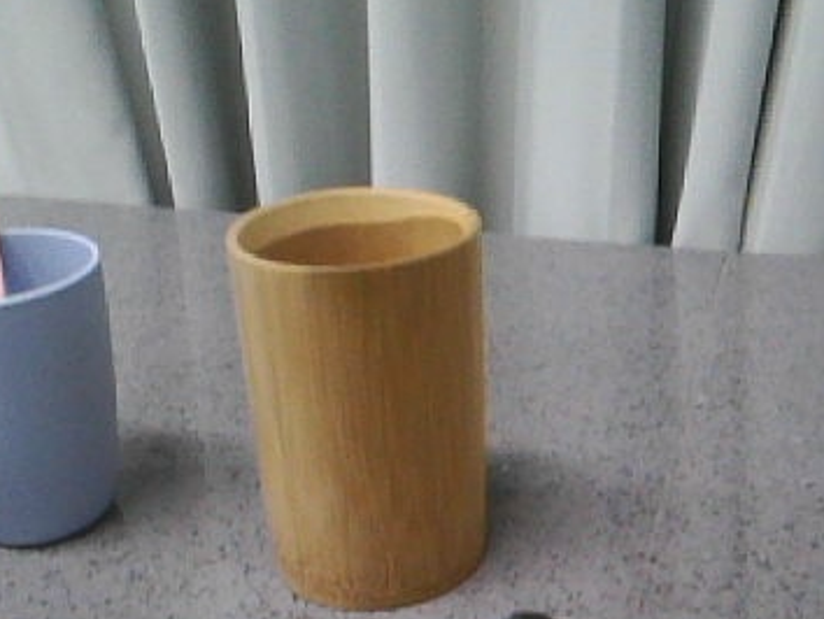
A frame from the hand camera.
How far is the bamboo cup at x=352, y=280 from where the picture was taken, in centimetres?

Roughly 33.8 cm.

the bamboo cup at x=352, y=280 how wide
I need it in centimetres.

I'd put it at 7.6 cm.

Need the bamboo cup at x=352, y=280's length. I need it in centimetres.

It comes to about 14.5 cm.

